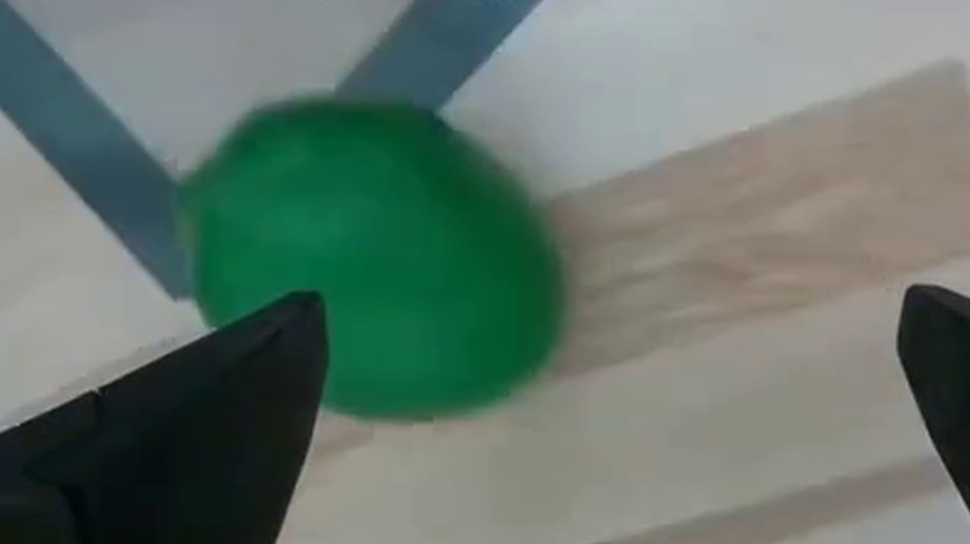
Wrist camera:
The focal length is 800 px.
Does the ray from the fingers go within 1.8 cm of the green ball near <375, 259>? Answer in JSON. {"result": false}
How far to go forward till I'm level with the green ball near <375, 259>? Report lengths in centimeters. Answer in JSON. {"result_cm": 4.4}
